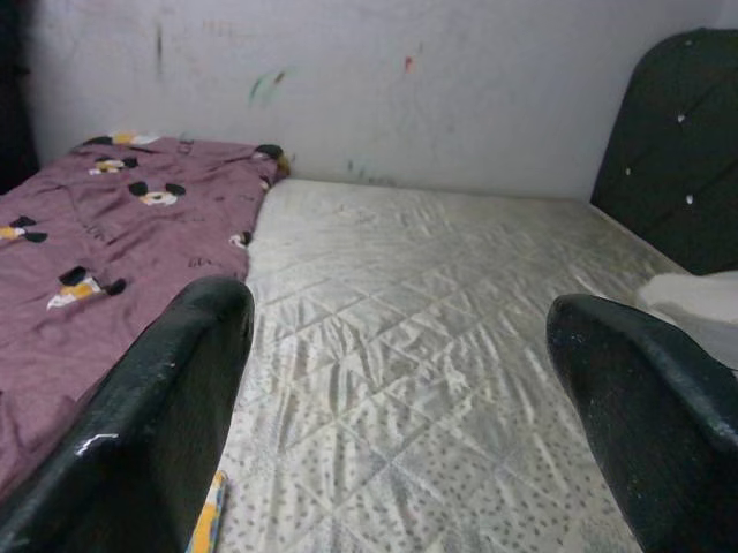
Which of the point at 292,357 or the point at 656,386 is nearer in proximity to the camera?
the point at 656,386

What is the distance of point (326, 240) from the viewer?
113.9 centimetres

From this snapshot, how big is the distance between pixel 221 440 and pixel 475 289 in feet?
3.11

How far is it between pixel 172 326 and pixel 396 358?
0.70m

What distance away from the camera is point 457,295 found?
0.97 m

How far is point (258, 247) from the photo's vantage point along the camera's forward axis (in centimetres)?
106.4

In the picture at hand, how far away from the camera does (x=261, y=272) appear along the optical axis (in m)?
0.96

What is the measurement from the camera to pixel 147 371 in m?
0.06

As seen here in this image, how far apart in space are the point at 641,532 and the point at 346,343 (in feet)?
2.36

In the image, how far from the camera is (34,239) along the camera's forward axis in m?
0.95

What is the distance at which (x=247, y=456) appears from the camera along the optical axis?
0.56m

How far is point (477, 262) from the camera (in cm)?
112.9

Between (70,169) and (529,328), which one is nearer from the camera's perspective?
(529,328)

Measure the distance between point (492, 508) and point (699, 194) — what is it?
1.06 metres

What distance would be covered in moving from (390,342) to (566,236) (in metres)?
0.79

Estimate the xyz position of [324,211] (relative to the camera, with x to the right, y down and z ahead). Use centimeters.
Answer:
(-13.2, -17.6, 131.0)

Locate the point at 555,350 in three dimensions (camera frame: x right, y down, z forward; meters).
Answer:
(0.040, 0.017, 0.102)

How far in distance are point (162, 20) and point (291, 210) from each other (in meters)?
0.67

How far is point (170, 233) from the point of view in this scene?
3.361ft

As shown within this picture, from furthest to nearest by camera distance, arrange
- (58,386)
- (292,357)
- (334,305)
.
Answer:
(334,305), (292,357), (58,386)

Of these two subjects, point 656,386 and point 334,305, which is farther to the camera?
point 334,305

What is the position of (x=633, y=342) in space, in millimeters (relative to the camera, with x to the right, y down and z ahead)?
(42, 11, 75)

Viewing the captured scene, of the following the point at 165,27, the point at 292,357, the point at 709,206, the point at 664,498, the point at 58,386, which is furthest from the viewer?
the point at 165,27
